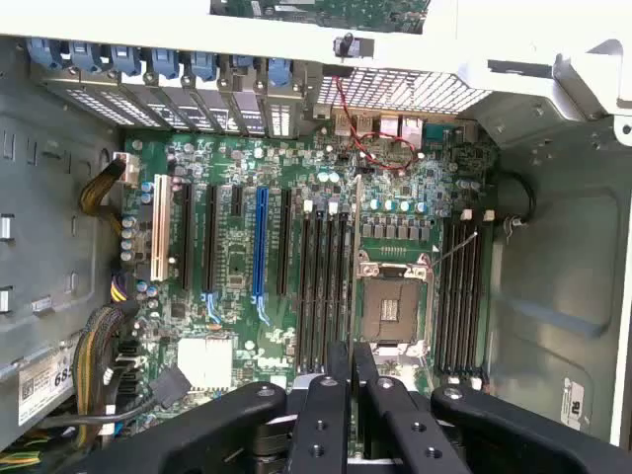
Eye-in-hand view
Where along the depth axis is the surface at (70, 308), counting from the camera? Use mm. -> 266 millimetres.
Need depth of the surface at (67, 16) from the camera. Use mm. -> 172 millimetres.
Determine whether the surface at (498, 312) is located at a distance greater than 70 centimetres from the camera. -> No.
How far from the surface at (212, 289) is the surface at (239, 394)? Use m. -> 0.233 metres.
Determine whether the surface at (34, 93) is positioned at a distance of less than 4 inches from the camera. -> No.
